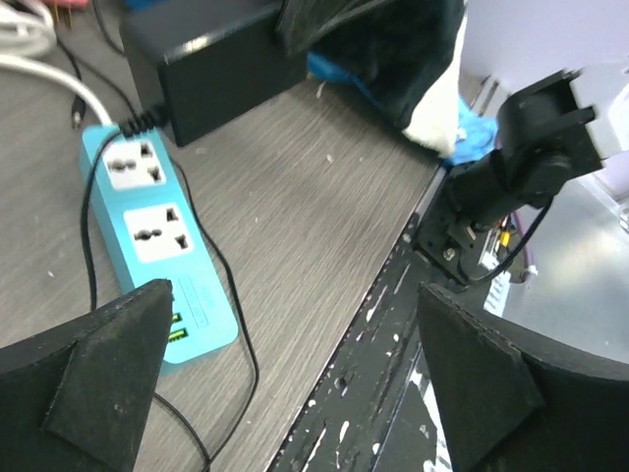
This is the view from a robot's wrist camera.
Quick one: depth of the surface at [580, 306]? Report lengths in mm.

Roughly 491 millimeters

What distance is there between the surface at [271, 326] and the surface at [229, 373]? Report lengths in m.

Roughly 0.044 meters

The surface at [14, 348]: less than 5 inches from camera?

Yes

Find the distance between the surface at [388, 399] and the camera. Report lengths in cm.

Roughly 31.2 centimeters

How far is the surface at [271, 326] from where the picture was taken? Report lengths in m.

Roughly 0.294 meters

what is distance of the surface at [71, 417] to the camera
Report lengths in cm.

Roughly 8.2 centimeters

